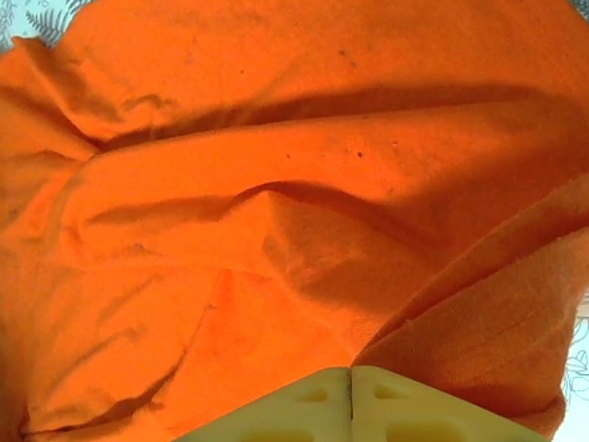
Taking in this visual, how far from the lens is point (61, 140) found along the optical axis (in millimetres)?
361

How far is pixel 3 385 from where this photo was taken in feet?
1.454

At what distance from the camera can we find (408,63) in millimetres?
227

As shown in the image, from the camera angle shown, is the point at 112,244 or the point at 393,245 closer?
the point at 393,245

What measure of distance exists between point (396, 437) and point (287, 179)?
19.7cm

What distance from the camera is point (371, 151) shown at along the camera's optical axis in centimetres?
23.1

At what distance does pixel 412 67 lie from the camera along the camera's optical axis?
0.226 m

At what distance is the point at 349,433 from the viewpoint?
69 mm

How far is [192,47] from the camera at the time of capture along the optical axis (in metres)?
0.301

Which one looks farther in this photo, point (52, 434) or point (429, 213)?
point (52, 434)

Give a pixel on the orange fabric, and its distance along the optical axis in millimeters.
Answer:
[315, 141], 244 millimeters

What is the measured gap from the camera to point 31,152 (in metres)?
0.389

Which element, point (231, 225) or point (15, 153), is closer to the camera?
point (231, 225)

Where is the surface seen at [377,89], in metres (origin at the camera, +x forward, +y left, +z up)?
(0.237, -0.039, 0.061)

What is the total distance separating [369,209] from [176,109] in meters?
0.141

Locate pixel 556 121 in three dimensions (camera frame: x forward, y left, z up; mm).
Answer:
(193, -102, 39)

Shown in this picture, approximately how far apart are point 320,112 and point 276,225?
0.060 metres

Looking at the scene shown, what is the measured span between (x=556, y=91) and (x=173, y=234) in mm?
209
